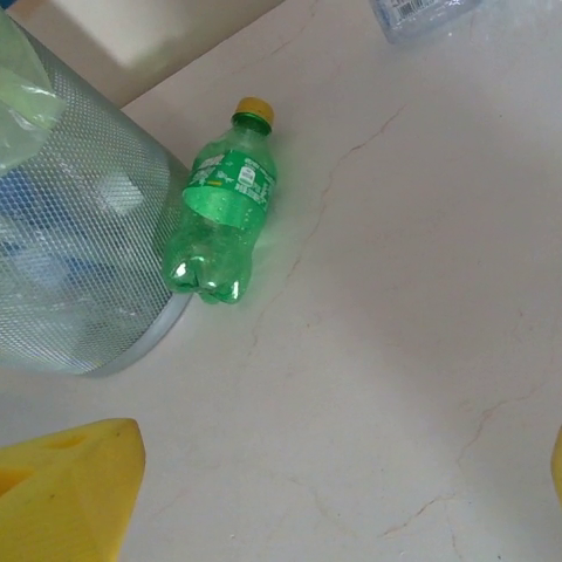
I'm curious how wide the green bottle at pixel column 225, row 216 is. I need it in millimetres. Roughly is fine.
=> 60 millimetres
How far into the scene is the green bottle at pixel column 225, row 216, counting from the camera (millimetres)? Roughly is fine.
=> 315 millimetres
